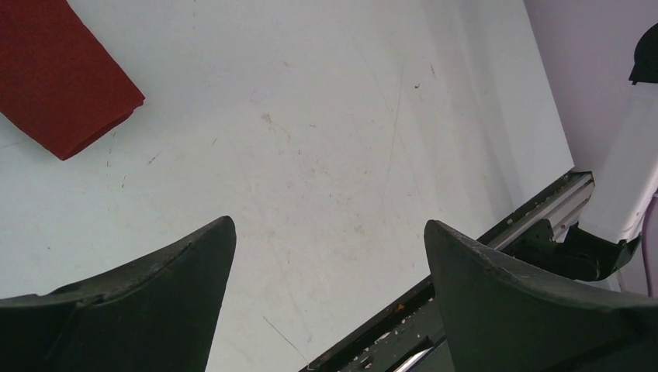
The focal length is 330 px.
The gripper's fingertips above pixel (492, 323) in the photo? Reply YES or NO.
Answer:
YES.
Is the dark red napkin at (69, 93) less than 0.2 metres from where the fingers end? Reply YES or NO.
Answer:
NO.
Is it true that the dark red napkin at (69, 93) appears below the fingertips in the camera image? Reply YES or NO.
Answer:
NO.
